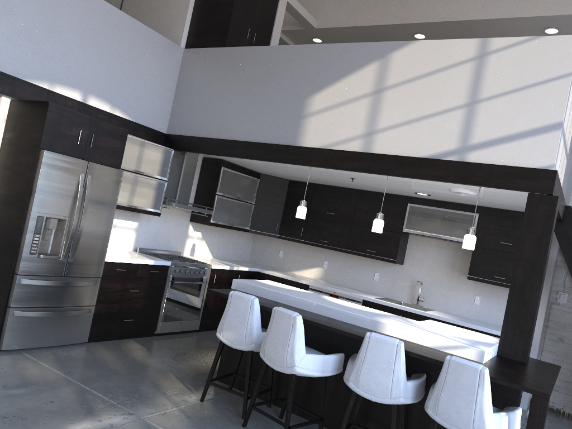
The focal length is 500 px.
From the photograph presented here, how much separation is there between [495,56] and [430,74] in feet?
1.84

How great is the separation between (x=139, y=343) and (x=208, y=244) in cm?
218

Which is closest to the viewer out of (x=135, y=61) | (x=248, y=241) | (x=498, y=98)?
(x=498, y=98)

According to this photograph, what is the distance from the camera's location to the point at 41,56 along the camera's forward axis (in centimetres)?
475

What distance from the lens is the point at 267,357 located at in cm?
363

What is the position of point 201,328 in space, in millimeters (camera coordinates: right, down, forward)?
(-1093, 1386, 6442)

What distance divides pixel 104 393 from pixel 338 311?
193 centimetres

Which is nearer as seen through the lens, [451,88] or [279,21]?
[451,88]

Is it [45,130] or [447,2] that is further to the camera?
[447,2]

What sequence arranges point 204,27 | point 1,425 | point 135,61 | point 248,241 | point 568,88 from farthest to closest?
point 248,241 → point 204,27 → point 135,61 → point 568,88 → point 1,425

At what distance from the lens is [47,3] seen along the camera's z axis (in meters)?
4.72

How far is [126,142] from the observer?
5.32 m

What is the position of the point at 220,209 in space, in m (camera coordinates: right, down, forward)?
(-0.89, -0.17, 6.81)

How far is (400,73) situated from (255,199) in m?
3.33

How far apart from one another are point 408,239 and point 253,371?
3.28 metres

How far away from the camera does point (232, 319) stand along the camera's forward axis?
3960 mm

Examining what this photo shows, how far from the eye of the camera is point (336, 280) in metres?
7.31

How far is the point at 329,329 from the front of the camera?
145 inches

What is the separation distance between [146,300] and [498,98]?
4.09 metres

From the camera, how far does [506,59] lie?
13.8 feet

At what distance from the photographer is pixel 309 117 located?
515cm

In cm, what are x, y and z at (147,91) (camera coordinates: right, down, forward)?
(-164, -154, 587)

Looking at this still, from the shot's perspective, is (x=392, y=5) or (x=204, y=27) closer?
(x=204, y=27)
